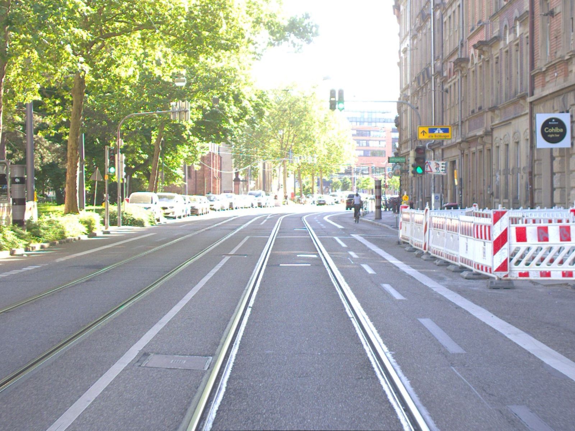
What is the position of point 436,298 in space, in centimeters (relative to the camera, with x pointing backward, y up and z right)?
(-1740, -117, 211)

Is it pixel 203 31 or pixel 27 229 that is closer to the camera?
pixel 27 229

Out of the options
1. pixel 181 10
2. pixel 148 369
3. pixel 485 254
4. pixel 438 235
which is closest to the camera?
pixel 148 369

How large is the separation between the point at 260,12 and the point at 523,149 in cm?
1014

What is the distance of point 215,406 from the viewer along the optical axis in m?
8.84

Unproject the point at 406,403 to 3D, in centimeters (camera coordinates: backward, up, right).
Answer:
(-894, -136, 86)

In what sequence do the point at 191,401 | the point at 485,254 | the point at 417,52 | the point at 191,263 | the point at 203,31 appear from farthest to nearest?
the point at 417,52, the point at 203,31, the point at 191,263, the point at 485,254, the point at 191,401

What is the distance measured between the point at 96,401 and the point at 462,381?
2926 millimetres

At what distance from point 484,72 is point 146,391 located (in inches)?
1699

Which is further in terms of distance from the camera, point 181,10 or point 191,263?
point 181,10

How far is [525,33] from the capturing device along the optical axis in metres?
41.1

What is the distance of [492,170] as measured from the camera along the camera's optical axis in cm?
4904

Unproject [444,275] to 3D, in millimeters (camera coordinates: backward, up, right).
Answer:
(-22382, -1078, 2859)

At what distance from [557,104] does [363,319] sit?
74.1ft

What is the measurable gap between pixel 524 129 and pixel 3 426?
35.1 m

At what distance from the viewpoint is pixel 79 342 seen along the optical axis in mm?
12174

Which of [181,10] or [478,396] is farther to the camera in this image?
[181,10]

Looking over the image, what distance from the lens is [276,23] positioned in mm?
41354

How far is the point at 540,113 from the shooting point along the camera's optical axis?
127 ft

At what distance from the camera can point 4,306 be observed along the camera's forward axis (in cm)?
1603

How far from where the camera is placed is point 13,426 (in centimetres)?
794

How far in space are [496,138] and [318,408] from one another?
125 feet

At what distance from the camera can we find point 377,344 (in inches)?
483
